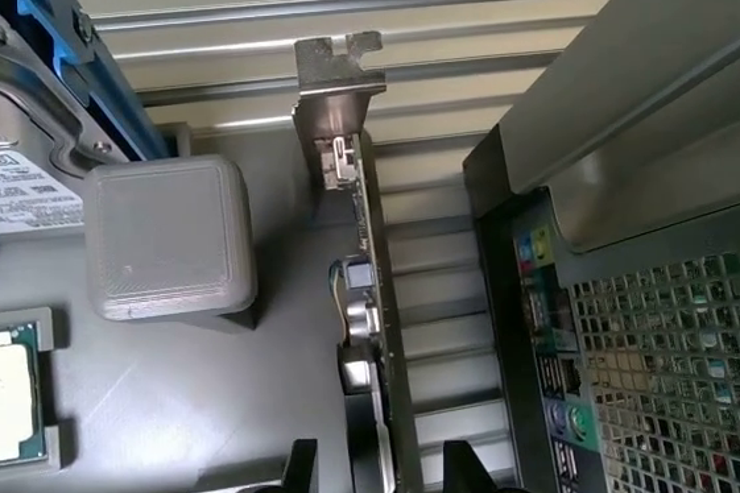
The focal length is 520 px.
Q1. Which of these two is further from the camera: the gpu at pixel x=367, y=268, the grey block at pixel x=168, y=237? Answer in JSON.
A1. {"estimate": "gpu"}

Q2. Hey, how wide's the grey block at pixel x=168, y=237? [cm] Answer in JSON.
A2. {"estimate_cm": 2.8}

